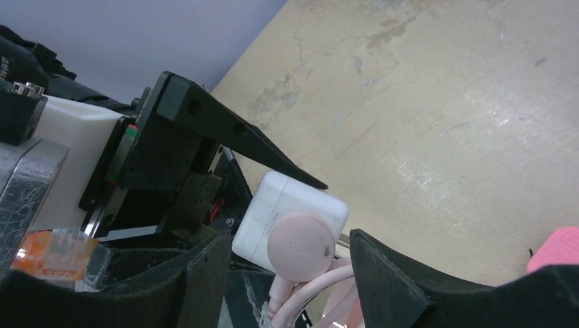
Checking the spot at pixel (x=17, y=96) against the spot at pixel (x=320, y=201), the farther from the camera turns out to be the spot at pixel (x=320, y=201).
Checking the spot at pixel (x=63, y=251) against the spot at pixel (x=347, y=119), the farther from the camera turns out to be the spot at pixel (x=63, y=251).
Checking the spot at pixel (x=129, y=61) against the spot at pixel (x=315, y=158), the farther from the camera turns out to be the spot at pixel (x=129, y=61).
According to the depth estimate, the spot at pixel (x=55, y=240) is 64.3 cm from the camera.
